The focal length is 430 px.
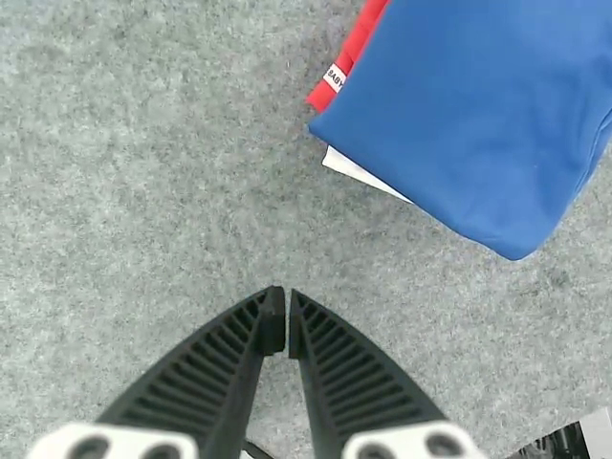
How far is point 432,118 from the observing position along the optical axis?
22.4cm

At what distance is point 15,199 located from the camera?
9.97 inches

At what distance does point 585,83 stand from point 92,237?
0.288 meters

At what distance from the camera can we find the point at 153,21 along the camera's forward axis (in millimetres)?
253

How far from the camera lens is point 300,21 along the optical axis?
26.3 cm

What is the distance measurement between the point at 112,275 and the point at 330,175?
5.80 inches

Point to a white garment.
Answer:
(359, 172)

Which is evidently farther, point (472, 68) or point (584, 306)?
point (584, 306)

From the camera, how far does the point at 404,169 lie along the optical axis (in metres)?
0.225

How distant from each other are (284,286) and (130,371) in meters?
0.109

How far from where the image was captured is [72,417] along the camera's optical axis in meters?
0.268

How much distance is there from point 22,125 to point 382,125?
20.7 cm

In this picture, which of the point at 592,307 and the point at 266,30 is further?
the point at 592,307

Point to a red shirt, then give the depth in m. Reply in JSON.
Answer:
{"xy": [339, 68], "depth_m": 0.248}

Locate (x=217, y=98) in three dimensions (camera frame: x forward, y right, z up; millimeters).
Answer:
(261, -59, 80)

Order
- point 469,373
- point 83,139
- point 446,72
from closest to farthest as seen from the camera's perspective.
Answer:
point 446,72 → point 83,139 → point 469,373

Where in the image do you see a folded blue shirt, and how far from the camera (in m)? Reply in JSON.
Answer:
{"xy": [477, 105], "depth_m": 0.225}

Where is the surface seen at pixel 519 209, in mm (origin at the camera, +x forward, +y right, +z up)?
(224, 106, 10)

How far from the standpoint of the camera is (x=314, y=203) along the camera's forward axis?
273 millimetres

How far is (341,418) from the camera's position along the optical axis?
85mm
